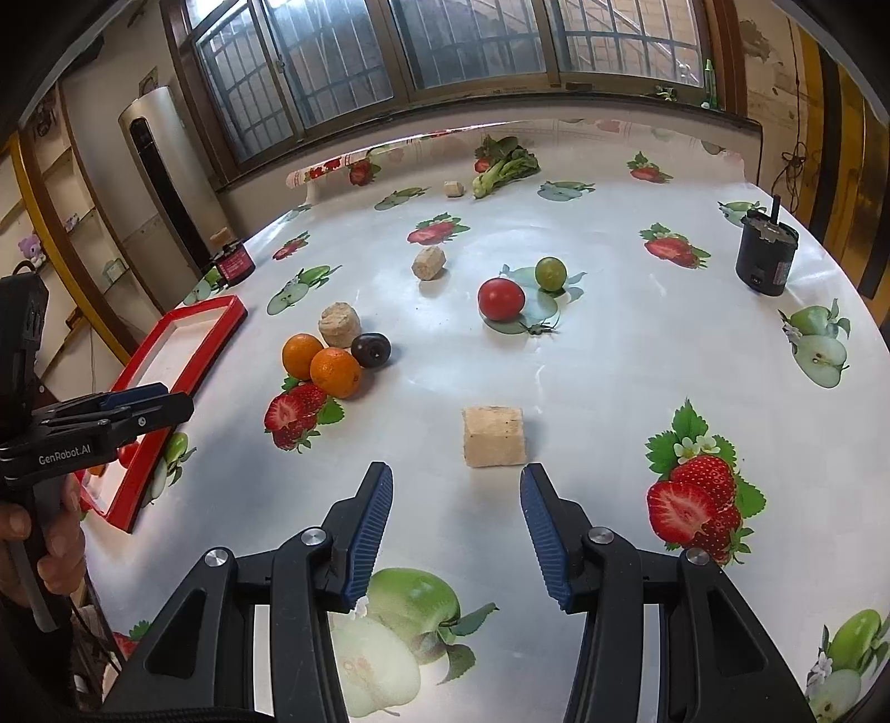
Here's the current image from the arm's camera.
(1) How wide is the red tomato at pixel [502, 300], for grasping purposes?
Solution: I'd put it at 3.3cm.
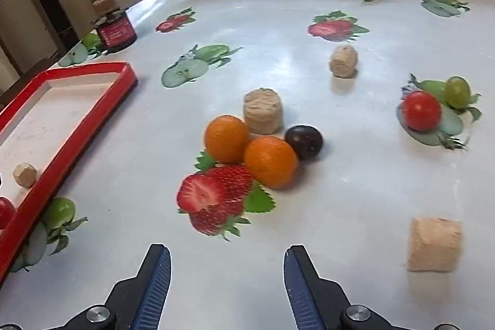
(2) How wide is the orange at pixel [269, 161], for grasping purposes?
Solution: I'd put it at 3.7cm.
